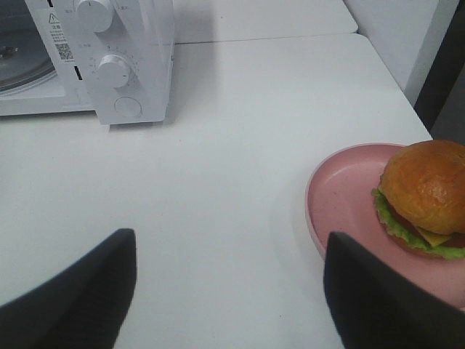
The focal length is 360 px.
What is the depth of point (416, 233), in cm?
36.9
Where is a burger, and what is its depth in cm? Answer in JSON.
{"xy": [425, 197], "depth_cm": 33.7}
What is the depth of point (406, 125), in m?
0.50
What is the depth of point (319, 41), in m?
0.65
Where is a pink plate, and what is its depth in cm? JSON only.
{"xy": [341, 200], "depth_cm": 42.2}
